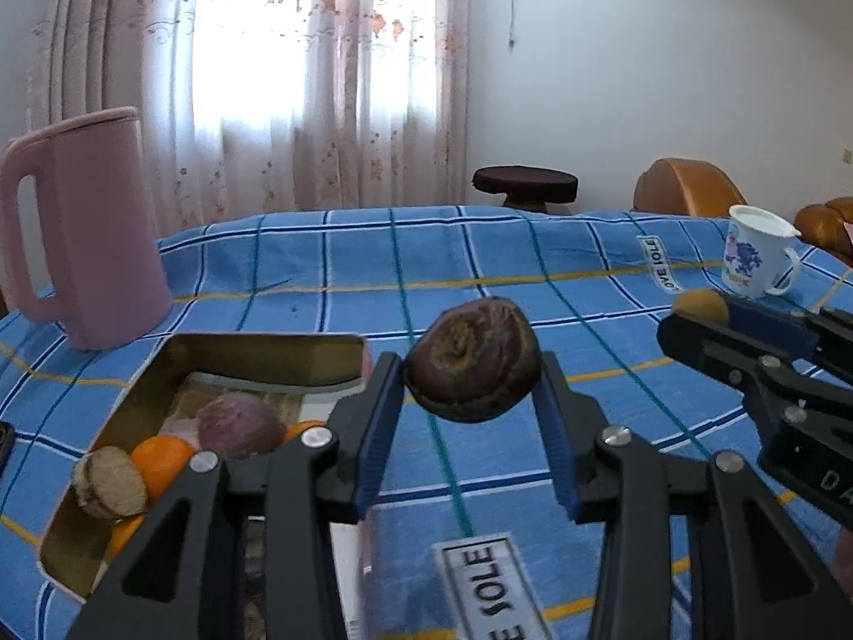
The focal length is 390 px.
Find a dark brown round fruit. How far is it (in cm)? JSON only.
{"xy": [476, 362], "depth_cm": 10.3}
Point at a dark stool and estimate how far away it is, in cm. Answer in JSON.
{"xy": [529, 189], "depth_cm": 205.8}
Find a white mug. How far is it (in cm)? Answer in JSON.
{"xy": [756, 255], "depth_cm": 37.4}
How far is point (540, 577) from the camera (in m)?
0.129
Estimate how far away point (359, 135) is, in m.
1.522
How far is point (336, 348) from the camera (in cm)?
22.1
